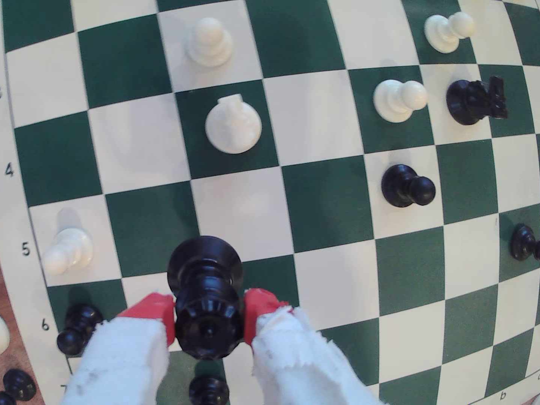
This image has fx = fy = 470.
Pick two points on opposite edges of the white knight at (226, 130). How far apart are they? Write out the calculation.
Real size ≈ 2.2 cm
Opposite edges: (213, 145), (251, 106)
Size in pixels = √((251 − 213)² + (145 − 106)²) = 54 px
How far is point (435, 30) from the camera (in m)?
0.167
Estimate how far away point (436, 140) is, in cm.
18.1
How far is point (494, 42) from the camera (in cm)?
17.2
